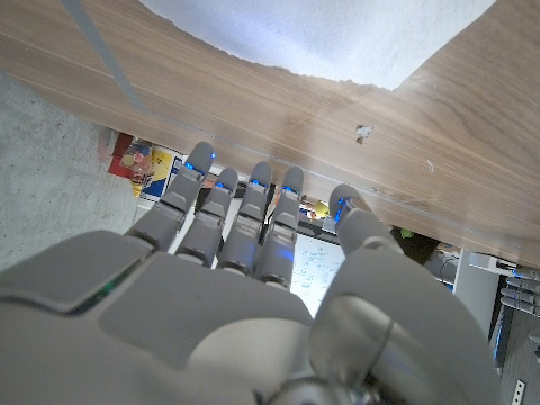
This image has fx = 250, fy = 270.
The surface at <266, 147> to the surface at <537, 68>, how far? Roughly 316 millimetres in a straight line.
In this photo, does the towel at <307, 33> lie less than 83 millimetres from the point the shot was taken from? No
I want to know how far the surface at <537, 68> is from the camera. I'd estimate 130 millimetres.
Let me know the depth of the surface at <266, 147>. It's roughly 408 millimetres from the lens.
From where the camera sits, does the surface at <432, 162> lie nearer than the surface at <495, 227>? Yes
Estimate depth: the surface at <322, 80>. Estimated at 197 millimetres.
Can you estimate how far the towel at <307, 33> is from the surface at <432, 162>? Around 207 millimetres, point to point.
